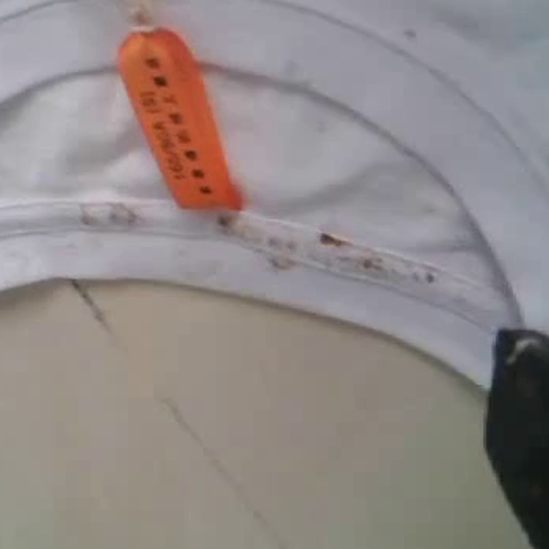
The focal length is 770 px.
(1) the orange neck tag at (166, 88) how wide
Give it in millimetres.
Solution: 17
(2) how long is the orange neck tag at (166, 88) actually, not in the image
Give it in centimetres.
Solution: 4.7
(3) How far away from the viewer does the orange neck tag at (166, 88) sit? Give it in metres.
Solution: 0.184
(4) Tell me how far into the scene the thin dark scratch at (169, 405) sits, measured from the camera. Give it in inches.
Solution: 9.4
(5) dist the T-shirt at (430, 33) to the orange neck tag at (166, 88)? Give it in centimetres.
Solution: 6.1
